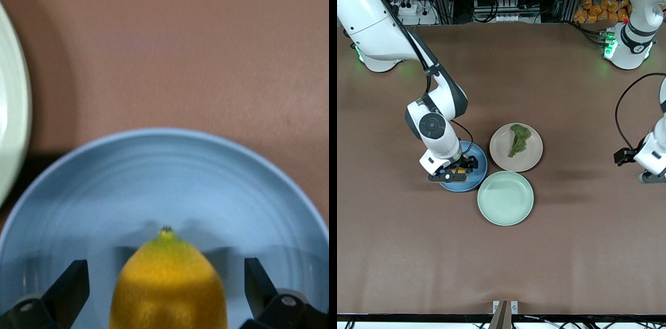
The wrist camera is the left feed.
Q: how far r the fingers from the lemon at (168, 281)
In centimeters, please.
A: My estimate: 4.4 cm.
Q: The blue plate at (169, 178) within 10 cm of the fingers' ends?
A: Yes
